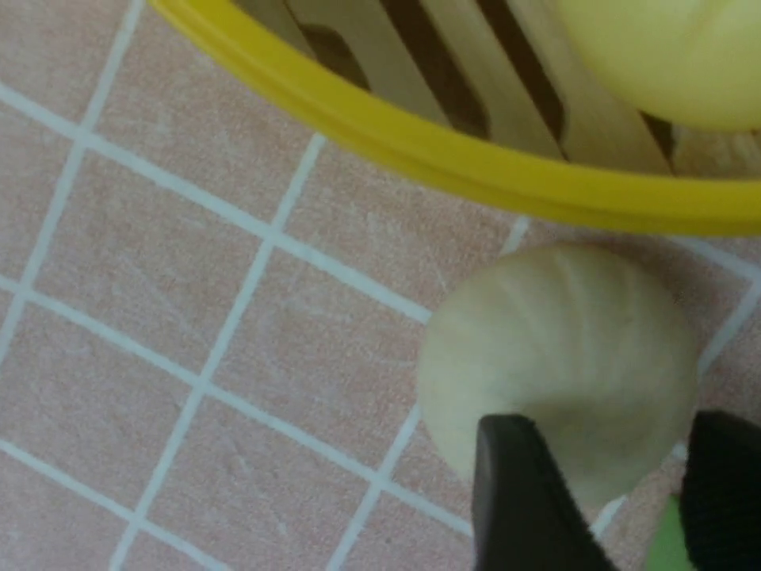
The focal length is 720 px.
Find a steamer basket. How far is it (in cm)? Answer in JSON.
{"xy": [431, 162], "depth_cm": 9.7}
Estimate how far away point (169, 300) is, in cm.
16.3
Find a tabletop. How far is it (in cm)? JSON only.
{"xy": [113, 334], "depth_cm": 16.7}
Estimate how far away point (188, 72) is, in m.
0.155
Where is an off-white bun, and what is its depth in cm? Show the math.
Position in the image: (557, 349)
Edge pixels: (424, 338), (696, 406)
Span in the image = √((696 − 424)² + (406 − 338)²) = 280 px
True span ≈ 5.0 cm
Distance from the camera = focal length × true span / span in the image = 720 × 5.0 / 280 = 12.9 cm
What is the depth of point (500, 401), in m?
0.128
